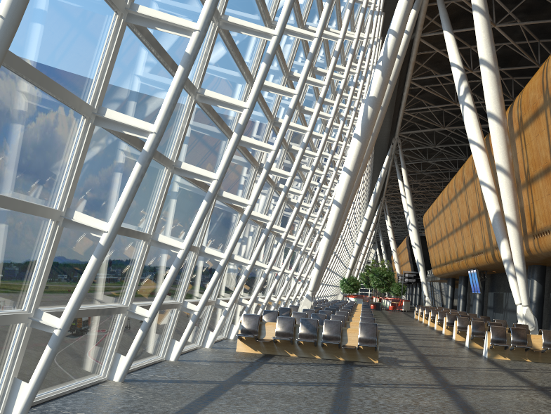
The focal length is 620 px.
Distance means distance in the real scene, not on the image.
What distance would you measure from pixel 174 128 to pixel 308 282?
21887mm

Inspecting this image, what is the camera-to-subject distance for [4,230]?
5781 millimetres

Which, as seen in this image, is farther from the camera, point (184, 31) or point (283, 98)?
point (283, 98)

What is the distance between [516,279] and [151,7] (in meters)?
18.1

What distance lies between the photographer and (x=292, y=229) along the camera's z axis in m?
23.6

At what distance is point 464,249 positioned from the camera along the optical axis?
108 feet

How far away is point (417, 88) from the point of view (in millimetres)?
47402

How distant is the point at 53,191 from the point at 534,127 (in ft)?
50.3

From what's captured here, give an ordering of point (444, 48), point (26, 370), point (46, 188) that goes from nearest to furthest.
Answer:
point (46, 188), point (26, 370), point (444, 48)

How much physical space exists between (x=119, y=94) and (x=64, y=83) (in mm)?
1155

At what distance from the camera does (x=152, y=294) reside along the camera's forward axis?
403 inches

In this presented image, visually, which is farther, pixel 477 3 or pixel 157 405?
pixel 477 3

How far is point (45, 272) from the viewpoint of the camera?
652 cm

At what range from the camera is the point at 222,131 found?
449 inches

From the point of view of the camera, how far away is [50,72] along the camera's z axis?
586 centimetres

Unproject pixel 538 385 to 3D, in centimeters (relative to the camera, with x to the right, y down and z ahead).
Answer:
(505, 340, 1145)

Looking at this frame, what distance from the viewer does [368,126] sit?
68.1 ft

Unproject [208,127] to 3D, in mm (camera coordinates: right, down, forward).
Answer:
(-1110, -1303, 10629)

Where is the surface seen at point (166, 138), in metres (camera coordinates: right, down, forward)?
(-1.54, -0.95, 8.94)

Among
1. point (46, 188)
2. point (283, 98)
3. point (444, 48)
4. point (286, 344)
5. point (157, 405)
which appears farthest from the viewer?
point (444, 48)

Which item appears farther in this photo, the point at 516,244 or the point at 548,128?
the point at 516,244

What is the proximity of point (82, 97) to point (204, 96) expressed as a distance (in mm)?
3093

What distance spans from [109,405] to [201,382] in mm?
2307
